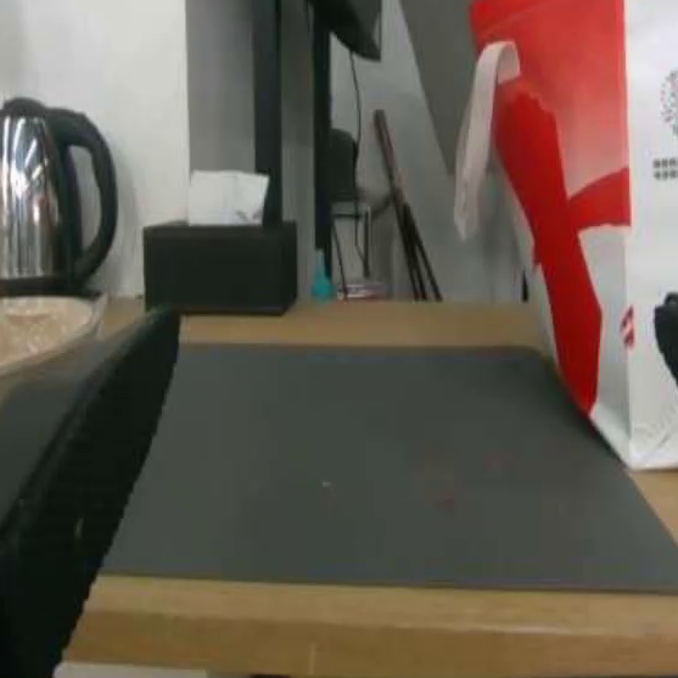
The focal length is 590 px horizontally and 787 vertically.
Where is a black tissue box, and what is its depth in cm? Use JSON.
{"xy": [202, 269], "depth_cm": 83.0}
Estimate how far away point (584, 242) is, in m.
0.42
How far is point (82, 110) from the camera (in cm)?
94.5
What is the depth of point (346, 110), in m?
3.03
